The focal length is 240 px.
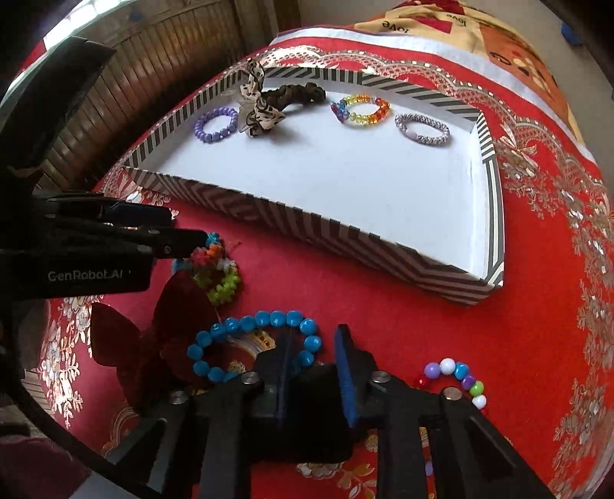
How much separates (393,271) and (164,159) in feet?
0.858

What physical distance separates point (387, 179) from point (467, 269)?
0.092 meters

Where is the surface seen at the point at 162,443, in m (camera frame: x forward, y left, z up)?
(0.043, 0.040, -0.047)

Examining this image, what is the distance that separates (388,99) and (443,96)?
0.068 meters

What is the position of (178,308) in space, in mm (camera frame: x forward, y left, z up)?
(119, 74, -20)

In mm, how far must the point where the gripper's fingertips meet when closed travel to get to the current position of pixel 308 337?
6

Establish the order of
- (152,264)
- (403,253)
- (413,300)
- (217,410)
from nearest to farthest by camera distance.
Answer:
1. (217,410)
2. (152,264)
3. (403,253)
4. (413,300)

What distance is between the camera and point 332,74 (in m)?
0.216

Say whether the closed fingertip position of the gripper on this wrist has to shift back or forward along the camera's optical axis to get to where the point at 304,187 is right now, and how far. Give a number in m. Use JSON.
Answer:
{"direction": "forward", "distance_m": 0.044}

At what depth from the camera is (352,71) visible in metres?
0.203

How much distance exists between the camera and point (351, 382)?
77 millimetres

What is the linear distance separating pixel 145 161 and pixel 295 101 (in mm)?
181

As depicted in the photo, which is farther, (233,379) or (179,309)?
(179,309)

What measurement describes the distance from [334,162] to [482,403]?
8.10 inches

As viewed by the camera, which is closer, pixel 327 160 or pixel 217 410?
pixel 217 410

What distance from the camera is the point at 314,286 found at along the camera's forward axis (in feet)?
0.467

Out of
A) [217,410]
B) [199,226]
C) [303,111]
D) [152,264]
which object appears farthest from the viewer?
[303,111]

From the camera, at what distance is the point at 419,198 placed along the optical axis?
6.33 inches

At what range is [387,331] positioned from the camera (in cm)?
12.7

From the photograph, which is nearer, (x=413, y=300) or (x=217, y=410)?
(x=217, y=410)

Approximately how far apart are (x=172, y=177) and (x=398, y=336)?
7.38 inches

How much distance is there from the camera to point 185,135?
0.733ft

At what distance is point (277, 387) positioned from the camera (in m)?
0.076

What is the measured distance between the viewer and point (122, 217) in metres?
0.131

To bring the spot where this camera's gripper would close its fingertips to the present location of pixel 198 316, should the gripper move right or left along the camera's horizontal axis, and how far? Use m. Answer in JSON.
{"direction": "left", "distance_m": 0.064}

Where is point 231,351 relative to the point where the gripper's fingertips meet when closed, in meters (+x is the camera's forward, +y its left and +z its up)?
(0.002, 0.047, -0.011)

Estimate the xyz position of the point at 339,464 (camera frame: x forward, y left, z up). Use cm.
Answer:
(9.9, -1.7, -10.7)
